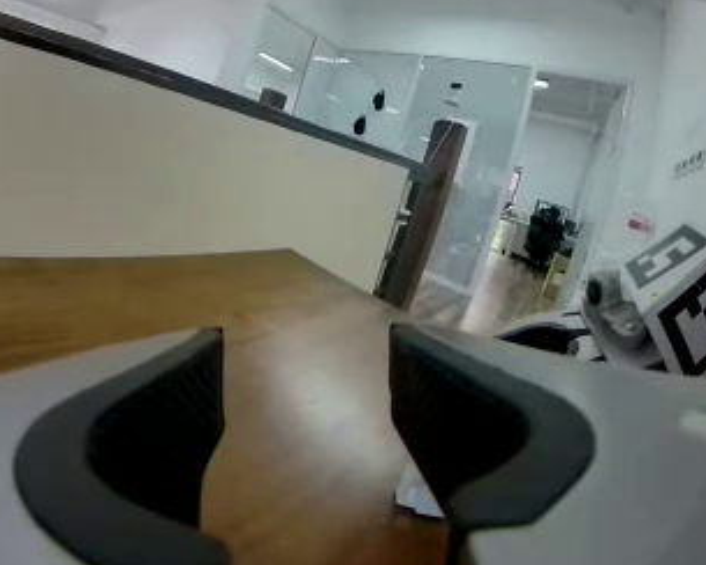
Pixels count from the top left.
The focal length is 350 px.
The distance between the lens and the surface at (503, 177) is 3209 mm.
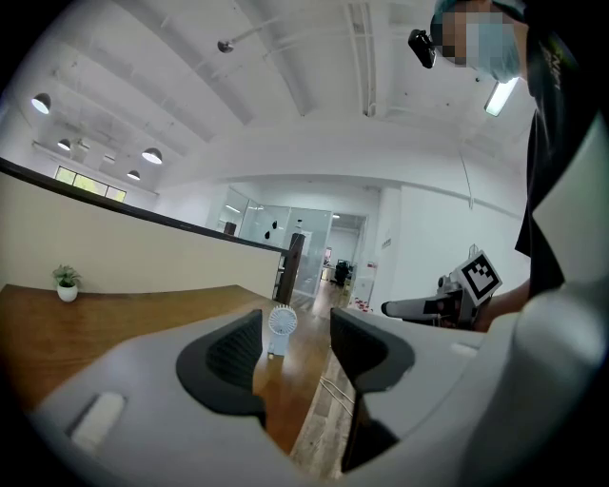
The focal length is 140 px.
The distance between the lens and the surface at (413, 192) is 1524 mm.
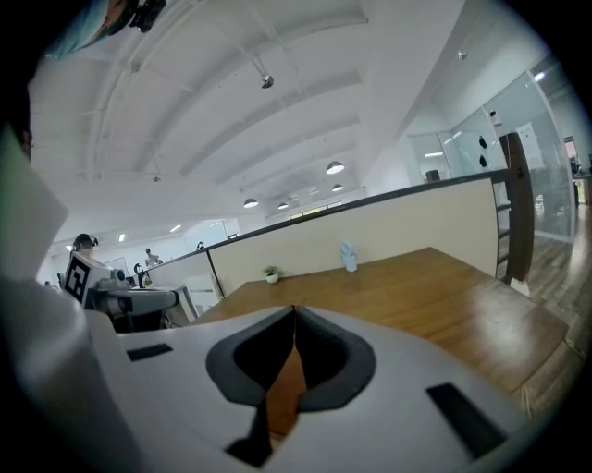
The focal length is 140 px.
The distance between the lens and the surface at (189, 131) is 2186 mm.
